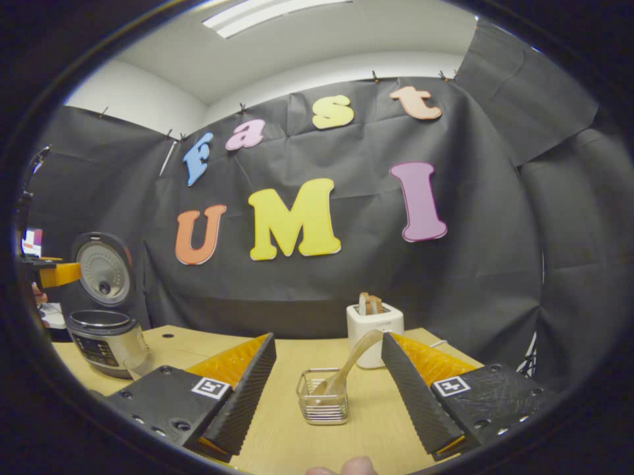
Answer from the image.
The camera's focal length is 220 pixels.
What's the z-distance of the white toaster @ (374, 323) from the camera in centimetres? 44.9 cm
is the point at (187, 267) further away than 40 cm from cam Yes
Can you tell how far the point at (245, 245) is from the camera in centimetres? 84.6 cm
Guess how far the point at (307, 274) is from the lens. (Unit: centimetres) 74.1 cm
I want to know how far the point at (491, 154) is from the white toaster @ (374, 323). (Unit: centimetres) 81.4 cm
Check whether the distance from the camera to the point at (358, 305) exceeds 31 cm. Yes
